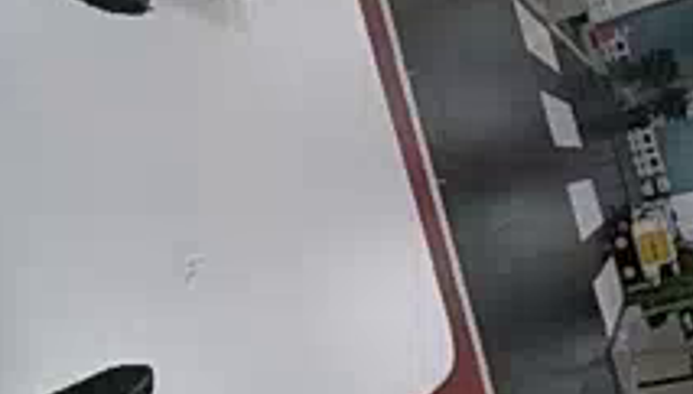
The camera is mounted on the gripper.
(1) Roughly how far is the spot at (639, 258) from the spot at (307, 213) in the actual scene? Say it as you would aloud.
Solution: Eight hundred sixty-four centimetres.
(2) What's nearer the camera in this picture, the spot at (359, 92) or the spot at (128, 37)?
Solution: The spot at (128, 37).
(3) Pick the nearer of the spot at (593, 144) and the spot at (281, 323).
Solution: The spot at (281, 323).
